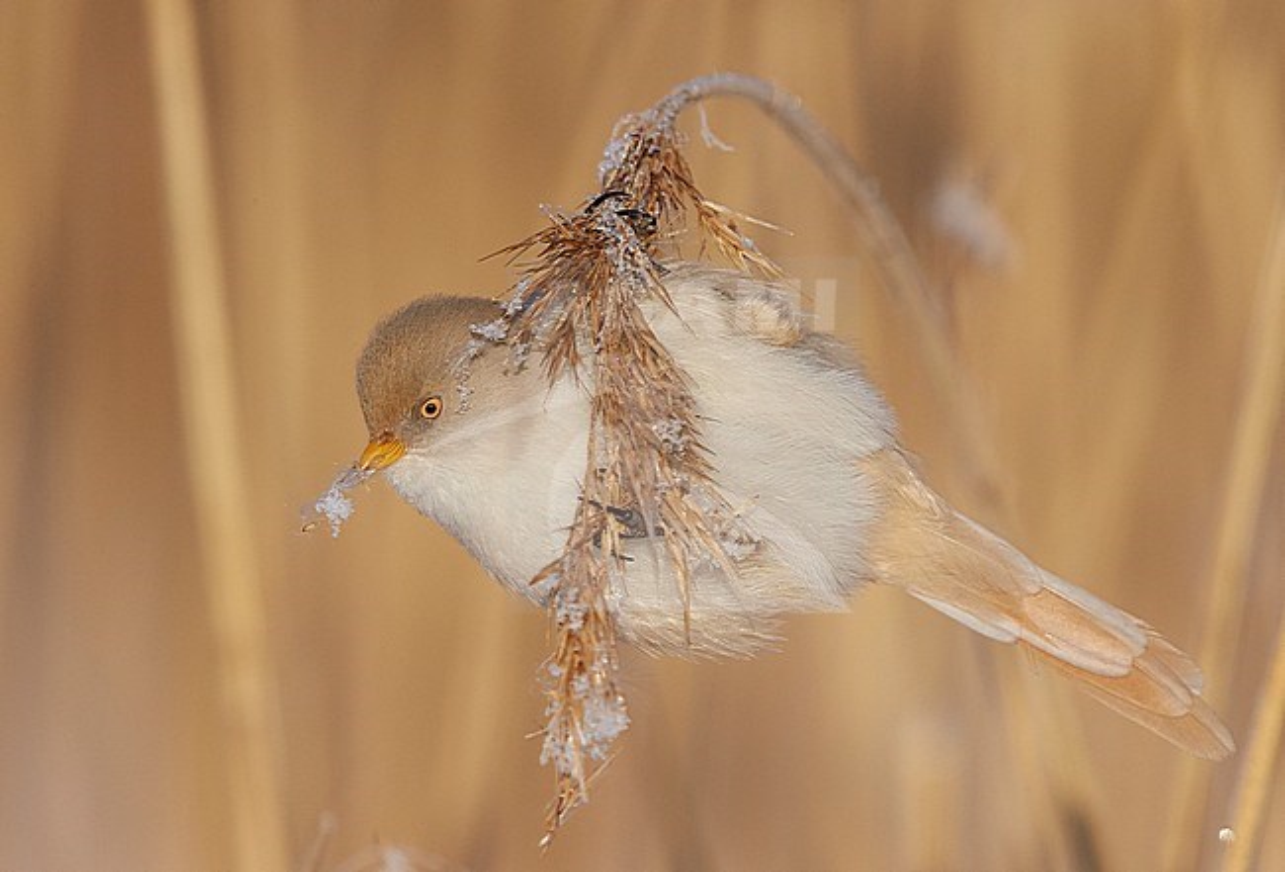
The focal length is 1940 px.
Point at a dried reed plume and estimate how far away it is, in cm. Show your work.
Position in the image: (621, 422)
Opposite edges: (544, 843), (645, 113)
Size in pixels = sqrt((645 - 544)**2 + (843 - 113)**2) = 737 px
Real size ~ 9.5 cm
Distance = focal length * real size / size in pixels = 1940 * 9.5 / 737 = 25.0 cm
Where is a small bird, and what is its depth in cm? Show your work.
Position in the image: (771, 483)
Opposite edges: (362, 358), (1228, 732)
Size in pixels = sqrt((1228 - 362)**2 + (732 - 358)**2) = 943 px
Real size ~ 14.0 cm
Distance = focal length * real size / size in pixels = 1940 * 14.0 / 943 = 28.8 cm
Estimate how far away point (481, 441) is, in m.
0.287
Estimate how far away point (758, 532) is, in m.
0.283
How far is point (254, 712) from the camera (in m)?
0.337
